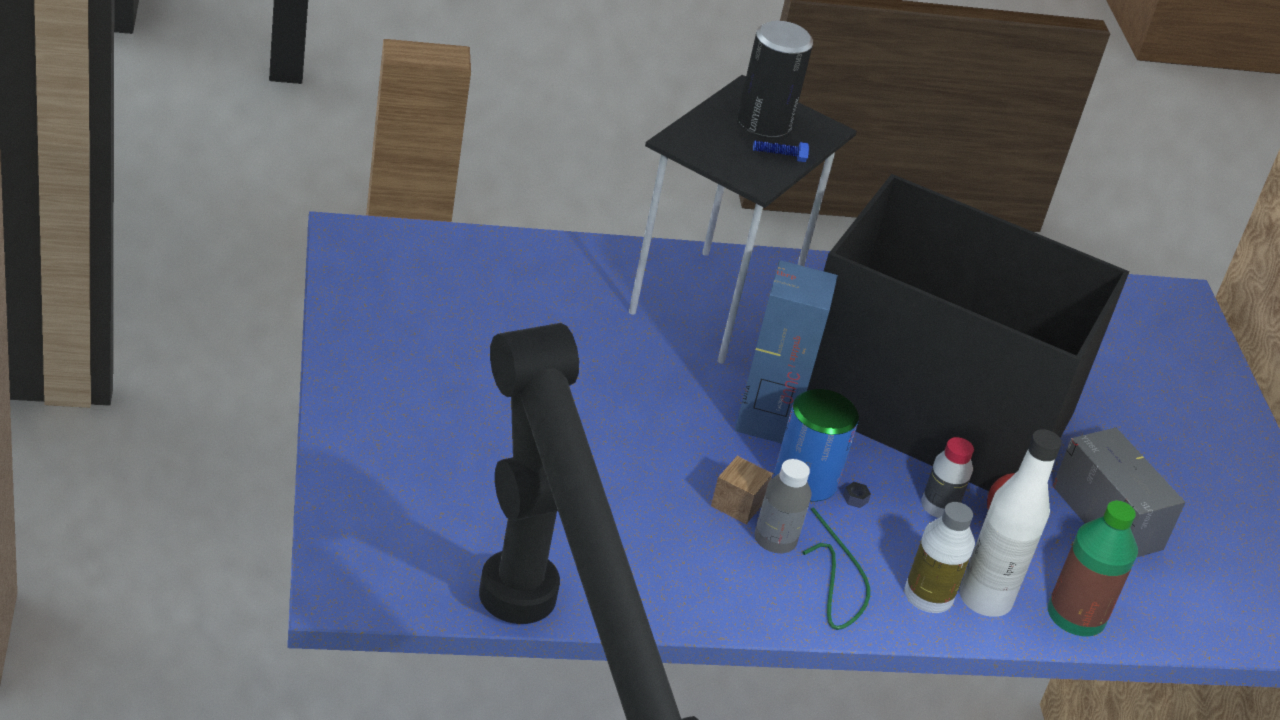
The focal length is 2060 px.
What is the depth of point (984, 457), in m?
2.351
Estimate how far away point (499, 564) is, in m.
2.106
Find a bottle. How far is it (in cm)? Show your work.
Location: (1095, 572)
Opposite edges: (1068, 555), (1125, 579)
Apparent size = √((1125 − 1068)² + (579 − 555)²) = 62 px
Real size ≈ 6.3 cm
Depth = focal length × real size ÷ apparent size = 2060 × 6.3 ÷ 62 = 209.3 cm
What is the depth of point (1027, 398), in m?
2.281
